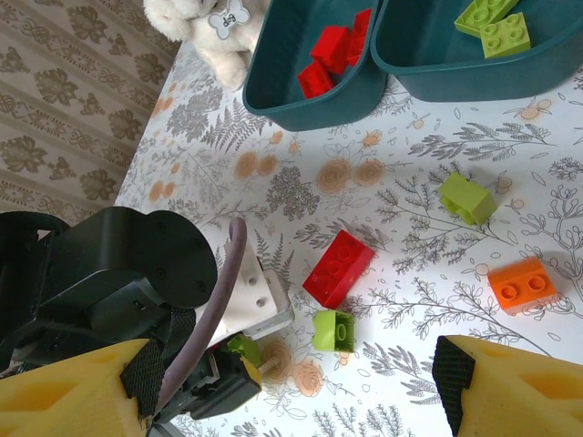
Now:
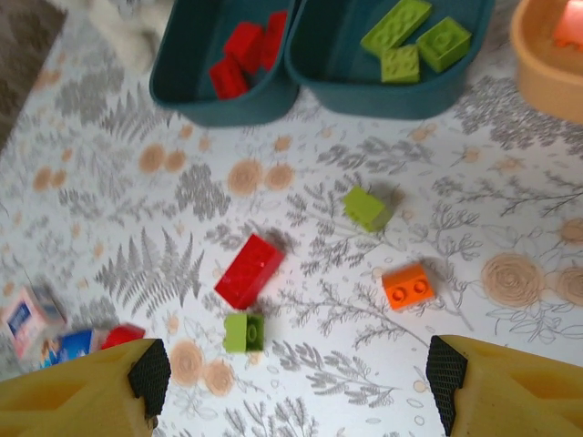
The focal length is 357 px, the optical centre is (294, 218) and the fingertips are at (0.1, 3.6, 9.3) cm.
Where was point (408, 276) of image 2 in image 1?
[521, 271]
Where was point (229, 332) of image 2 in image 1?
[317, 331]
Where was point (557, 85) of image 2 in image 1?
out of view
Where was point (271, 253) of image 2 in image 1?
[361, 250]
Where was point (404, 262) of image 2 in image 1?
[515, 257]
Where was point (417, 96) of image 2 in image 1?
[526, 66]
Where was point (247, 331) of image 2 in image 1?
[336, 330]
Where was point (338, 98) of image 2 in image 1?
[430, 84]
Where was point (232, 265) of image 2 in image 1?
[320, 263]
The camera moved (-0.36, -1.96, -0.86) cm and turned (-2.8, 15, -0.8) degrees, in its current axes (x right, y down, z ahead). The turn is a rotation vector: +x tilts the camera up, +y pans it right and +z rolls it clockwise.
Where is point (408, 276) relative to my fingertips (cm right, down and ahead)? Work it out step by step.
In image 1: (521, 271)
Lens distortion: small
Corrected for the turn = (521, 271) rotated by (2.8, -15, 0.8) degrees = (405, 250)
Parallax in y = 250 - 276 = -26 px
Pixels from centre = 250 - 218 = 32 px
Depth = (focal length · move down - pixels from centre · move ahead) / parallax = (357 · (-1.96) - 32 · (-0.86)) / (-26) = (-699.72 - (-27.52)) / (-26) = -672.2 / (-26) = 25.9 cm
Right of the camera = (x - centre x) · depth / focal length = (408 - 294) · 25.9 / 357 = 8.3 cm
Down from the camera = (y - centre y) · depth / focal length = (276 - 218) · 25.9 / 357 = 4.2 cm
Offset = (right, down, depth) - fingertips = (8.3, 4.2, 25.9) - (0.1, 3.6, 9.3) = (8.2, 0.6, 16.6) cm
Between the fingers? no
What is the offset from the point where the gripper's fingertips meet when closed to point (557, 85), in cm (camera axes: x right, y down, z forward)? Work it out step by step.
In image 1: out of view, so can't triangulate
Estimated depth ≈ 23.2 cm
Right of the camera ≈ 17.3 cm
Down from the camera ≈ -8.8 cm
Offset = (right, down, depth) - fingertips = (17.3, -8.8, 23.2) - (0.1, 3.6, 9.3) = (17.2, -12.4, 13.9) cm
Between the fingers? no
